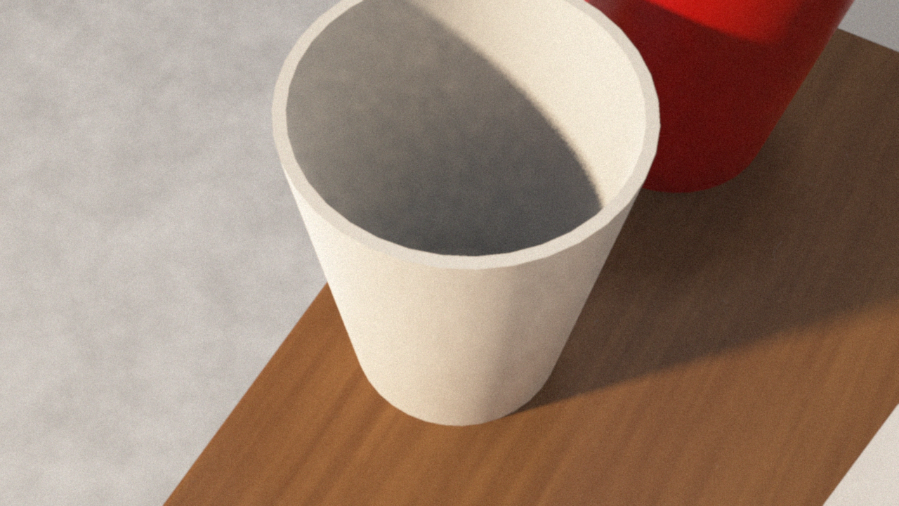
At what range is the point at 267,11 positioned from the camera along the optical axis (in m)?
1.558

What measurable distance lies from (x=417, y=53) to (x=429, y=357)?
0.075 metres

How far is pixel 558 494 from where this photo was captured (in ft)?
1.055

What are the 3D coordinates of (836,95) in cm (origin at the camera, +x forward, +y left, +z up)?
(39.8, -12.7, 5.2)

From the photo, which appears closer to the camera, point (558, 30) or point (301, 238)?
point (558, 30)

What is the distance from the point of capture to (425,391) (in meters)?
0.310

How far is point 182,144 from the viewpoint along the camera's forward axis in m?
1.439

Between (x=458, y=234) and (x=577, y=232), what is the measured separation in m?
0.111

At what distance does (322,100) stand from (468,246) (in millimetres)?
88

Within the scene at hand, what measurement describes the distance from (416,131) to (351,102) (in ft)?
0.090

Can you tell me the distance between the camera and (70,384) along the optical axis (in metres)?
1.266

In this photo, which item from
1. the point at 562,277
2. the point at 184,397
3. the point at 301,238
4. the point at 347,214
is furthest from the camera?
the point at 301,238

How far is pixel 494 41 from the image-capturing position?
0.298 metres

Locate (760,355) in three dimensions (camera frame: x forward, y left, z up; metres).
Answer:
(0.345, -0.089, -0.029)

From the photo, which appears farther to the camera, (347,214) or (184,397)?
(184,397)

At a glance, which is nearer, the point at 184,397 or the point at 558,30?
the point at 558,30

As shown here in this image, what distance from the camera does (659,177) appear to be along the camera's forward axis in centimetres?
36.8

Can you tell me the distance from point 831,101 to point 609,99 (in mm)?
143

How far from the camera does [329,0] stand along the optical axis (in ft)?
5.150

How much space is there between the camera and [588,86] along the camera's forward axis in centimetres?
29.0

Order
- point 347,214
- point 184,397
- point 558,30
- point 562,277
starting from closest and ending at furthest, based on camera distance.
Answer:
point 562,277, point 558,30, point 347,214, point 184,397

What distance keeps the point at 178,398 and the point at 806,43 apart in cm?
103.8

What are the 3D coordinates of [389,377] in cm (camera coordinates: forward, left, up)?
(31.3, 1.6, -3.2)
